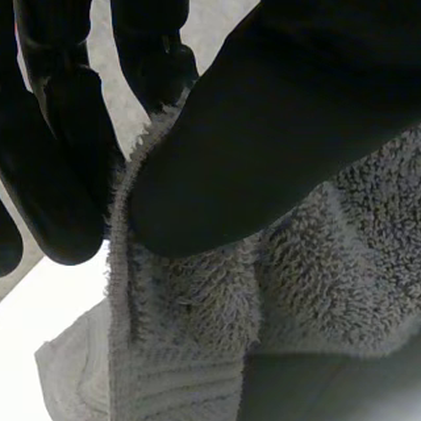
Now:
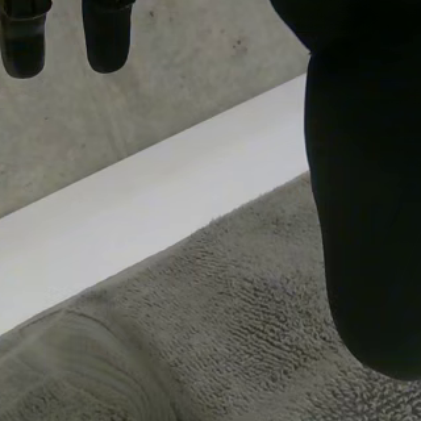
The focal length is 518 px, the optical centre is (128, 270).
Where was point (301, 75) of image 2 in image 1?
hidden
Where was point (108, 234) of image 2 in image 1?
[78, 307]
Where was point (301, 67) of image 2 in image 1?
hidden
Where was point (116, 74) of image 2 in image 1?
hidden
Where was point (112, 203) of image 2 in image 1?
[77, 272]
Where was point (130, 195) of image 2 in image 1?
[91, 259]
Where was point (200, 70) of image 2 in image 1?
[120, 116]
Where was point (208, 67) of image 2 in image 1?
[126, 111]
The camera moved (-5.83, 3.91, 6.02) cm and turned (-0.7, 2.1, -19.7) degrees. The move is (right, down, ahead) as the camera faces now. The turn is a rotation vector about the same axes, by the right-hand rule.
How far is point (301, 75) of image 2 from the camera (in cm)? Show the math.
Match in image 1: hidden, so can't triangulate
Depth ≈ 74.6 cm
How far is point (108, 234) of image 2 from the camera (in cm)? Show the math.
Match in image 1: (78, 307)
Lens distortion: small
With the camera's turn undone = (78, 307) rotated by (0.7, -2.1, 19.7) degrees = (51, 279)
Disparity in x = 51 - 108 = -57 px
Pixels from centre = 51 - 128 = -77 px
Depth = (focal length × move right - pixels from centre × move ahead) / disparity = (518 × (-5.83) - (-77) × 6.02) / (-57) = (-3019.94 - (-463.54)) / (-57) = -2556.4 / (-57) = 44.8 cm
